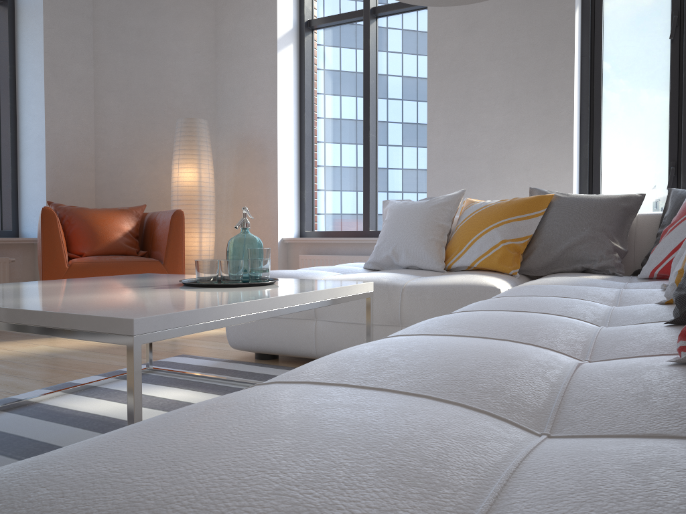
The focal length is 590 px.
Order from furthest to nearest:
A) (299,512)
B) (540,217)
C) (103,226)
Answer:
(103,226), (540,217), (299,512)

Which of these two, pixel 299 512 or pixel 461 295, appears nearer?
pixel 299 512

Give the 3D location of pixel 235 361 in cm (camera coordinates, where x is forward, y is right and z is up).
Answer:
(284, -51, -50)

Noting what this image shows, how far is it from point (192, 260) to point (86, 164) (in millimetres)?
1210

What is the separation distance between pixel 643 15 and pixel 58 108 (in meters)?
4.33

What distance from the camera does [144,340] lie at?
116 cm

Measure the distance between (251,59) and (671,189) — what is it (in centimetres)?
346

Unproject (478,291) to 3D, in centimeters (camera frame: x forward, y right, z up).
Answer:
(232, 53, -13)

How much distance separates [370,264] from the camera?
10.7ft

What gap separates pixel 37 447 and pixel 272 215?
342cm

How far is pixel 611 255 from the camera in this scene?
2.66 meters

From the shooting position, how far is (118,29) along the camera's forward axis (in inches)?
195

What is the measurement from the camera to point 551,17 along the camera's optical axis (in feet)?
12.8

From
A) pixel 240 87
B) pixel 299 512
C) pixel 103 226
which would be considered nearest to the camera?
pixel 299 512

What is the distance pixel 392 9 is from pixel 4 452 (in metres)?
4.31

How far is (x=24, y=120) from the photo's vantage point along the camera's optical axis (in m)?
4.64

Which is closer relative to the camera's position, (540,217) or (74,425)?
(74,425)

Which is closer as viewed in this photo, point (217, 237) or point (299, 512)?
point (299, 512)

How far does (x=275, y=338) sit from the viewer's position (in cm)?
276

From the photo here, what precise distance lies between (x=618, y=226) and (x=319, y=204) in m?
2.95

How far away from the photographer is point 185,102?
5.13 metres

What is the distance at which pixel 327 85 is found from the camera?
521 centimetres

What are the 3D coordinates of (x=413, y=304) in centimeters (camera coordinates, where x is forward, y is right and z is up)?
(243, 29, -20)
